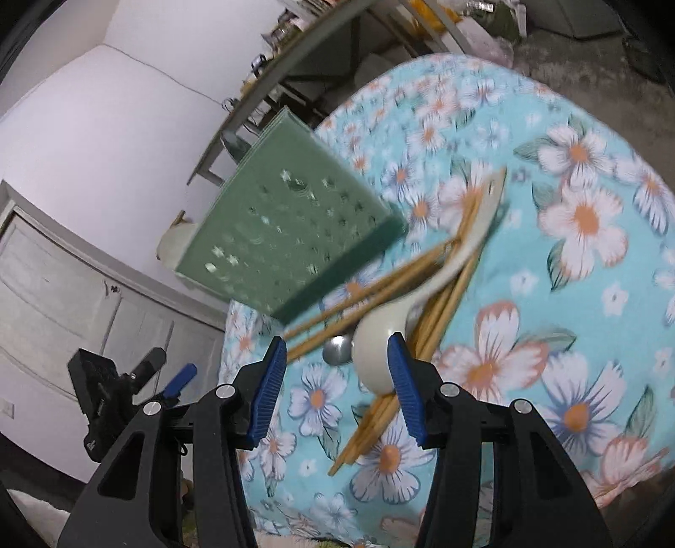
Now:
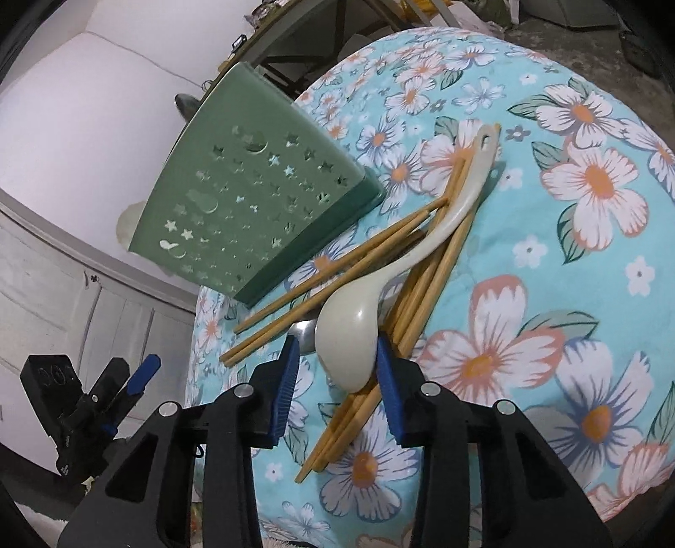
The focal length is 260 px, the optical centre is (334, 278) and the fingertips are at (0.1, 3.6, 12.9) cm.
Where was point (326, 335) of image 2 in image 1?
[360, 348]
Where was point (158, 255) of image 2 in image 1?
[202, 276]
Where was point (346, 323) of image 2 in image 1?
[378, 339]
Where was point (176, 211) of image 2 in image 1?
[224, 239]
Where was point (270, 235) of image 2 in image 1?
[308, 263]
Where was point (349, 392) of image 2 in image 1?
[378, 395]
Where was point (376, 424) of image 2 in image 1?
[400, 420]
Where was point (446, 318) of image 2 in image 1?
[457, 335]
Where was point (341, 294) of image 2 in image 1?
[373, 315]
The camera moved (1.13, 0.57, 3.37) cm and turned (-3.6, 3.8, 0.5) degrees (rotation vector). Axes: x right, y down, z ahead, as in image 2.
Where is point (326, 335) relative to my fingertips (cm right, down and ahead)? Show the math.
Match in image 1: (360, 348)
Lens distortion: too large to triangulate
Estimated depth ≈ 11.7 cm
Right of the camera = (x - centre x) × depth / focal length = (326 - 334) × 11.7 / 260 = -0.4 cm
Down from the camera = (y - centre y) × depth / focal length = (335 - 278) × 11.7 / 260 = 2.6 cm
From the fingertips = (right, down, depth) - fingertips = (-0.4, 2.6, 11.7) - (0.1, 3.6, 12.9) = (-0.5, -1.0, -1.2) cm
Between the fingers? maybe
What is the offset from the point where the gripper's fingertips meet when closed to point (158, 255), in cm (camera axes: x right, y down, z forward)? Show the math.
Match in image 1: (202, 276)
Lens distortion: too large to triangulate
Estimated depth ≈ 19.2 cm
Right of the camera ≈ -15.7 cm
Down from the camera ≈ -2.1 cm
From the fingertips = (right, down, depth) - fingertips = (-15.7, -2.1, 19.2) - (0.1, 3.6, 12.9) = (-15.8, -5.7, 6.3) cm
Between the fingers? no
